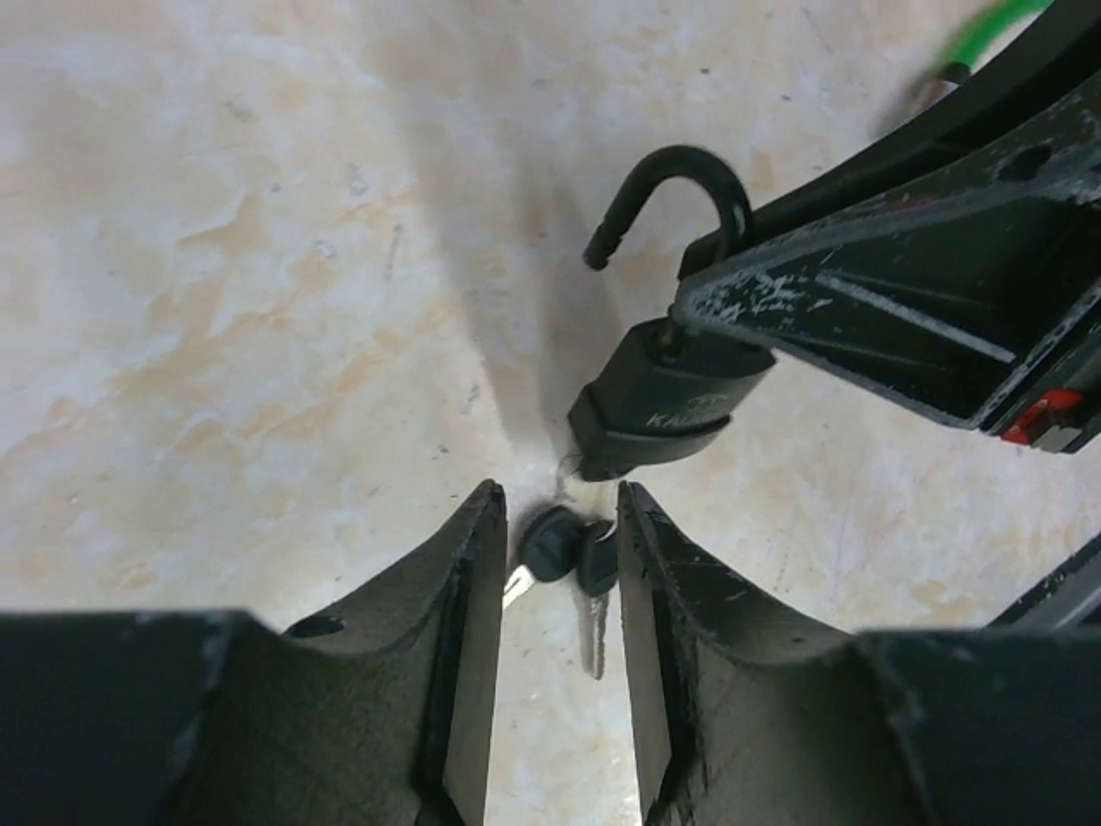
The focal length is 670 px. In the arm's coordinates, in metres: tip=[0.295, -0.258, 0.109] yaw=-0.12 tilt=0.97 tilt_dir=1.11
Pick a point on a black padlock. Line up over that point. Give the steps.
Black padlock: pixel (671, 386)
Spot straight below the gripper: (446, 473)
Gap right in the image ≈ 0.049 m
Gap up in the image ≈ 0.028 m
Image right, in the arm's axes = (cos(yaw), sin(yaw)) = (cos(-0.12), sin(-0.12)) = (0.993, -0.120)
Image up, in the arm's axes = (-sin(yaw), cos(yaw)) = (0.120, 0.993)
Move = gap right × image right + gap up × image up = 0.049 × (0.993, -0.120) + 0.028 × (0.120, 0.993) = (0.052, 0.022) m
Goal = tip + move = (0.295, -0.258) + (0.052, 0.022) = (0.347, -0.236) m
Length of the move = √(0.052² + 0.022²) = 0.056 m
Already lined up (within 0.02 m)? 0.056 ≥ 0.02, so no
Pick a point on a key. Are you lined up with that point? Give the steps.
Key: pixel (553, 537)
Spot straight below the gripper: (446, 473)
Gap right in the image ≈ 0.039 m
Gap up in the image ≈ -0.024 m
Image right, in the arm's axes = (cos(yaw), sin(yaw)) = (cos(-0.12), sin(-0.12)) = (0.993, -0.120)
Image up, in the arm's axes = (-sin(yaw), cos(yaw)) = (0.120, 0.993)
Move = gap right × image right + gap up × image up = 0.039 × (0.993, -0.120) + (-0.024) × (0.120, 0.993) = (0.036, -0.029) m
Goal = tip + move = (0.295, -0.258) + (0.036, -0.029) = (0.331, -0.287) m
Length of the move = √(0.036² + (-0.029)²) = 0.046 m
Lined up (within 0.02 m)? 0.046 ≥ 0.02, so no
